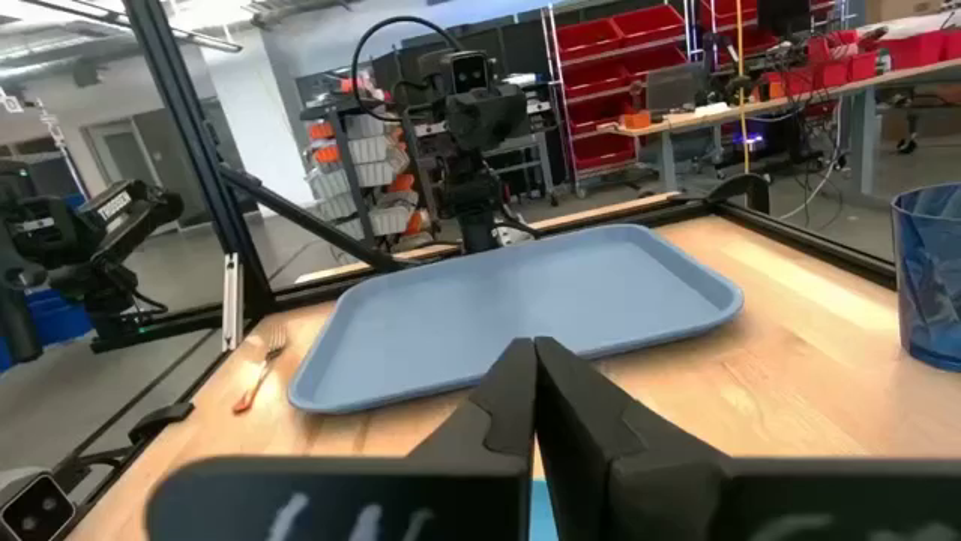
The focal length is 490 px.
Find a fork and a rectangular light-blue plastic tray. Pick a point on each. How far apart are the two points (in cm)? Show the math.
Fork: pixel (278, 332), depth ~ 65.9 cm
Rectangular light-blue plastic tray: pixel (598, 287), depth ~ 56.8 cm
Offset in the image plane ~ 41.8 cm
Depth offset = 65.9 - 56.8 = 9.1 cm
Total distance = sqrt(offset in the image plane**2 + depth offset**2) = sqrt(41.8**2 + 9.1**2) = 42.8 cm
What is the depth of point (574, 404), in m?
0.072
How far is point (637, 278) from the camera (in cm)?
56.8
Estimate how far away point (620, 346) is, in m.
0.425
